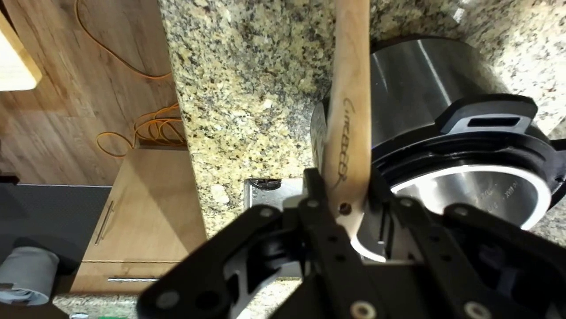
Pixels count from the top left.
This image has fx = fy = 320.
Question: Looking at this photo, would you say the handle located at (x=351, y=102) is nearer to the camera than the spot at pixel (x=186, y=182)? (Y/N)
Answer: Y

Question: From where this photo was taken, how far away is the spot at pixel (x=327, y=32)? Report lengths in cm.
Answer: roughly 40.4 centimetres

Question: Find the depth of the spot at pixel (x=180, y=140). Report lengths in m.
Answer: roughly 1.759 metres

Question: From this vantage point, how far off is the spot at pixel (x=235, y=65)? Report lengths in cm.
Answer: roughly 44.0 centimetres

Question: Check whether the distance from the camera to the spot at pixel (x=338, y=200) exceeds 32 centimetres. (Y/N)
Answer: N

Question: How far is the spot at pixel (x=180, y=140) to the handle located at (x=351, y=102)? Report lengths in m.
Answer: roughly 1.711 metres

